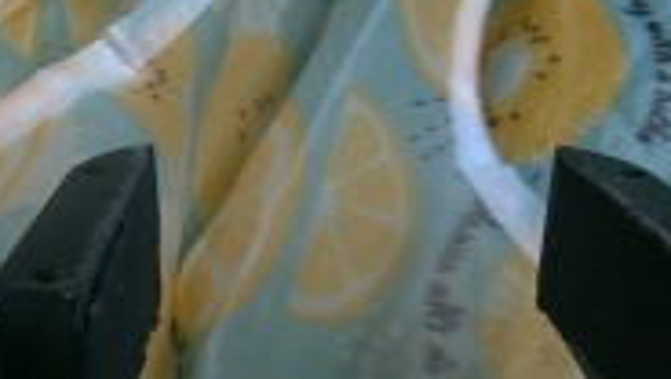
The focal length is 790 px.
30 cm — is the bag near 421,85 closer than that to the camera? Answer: yes
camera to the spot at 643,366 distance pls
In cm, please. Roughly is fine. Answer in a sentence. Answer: The depth at the spot at 643,366 is 8 cm.
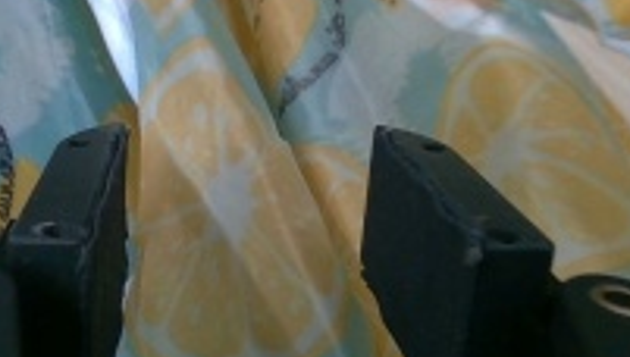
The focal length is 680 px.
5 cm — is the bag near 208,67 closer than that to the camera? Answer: no
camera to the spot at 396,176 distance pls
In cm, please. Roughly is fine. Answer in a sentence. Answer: The depth at the spot at 396,176 is 9 cm.
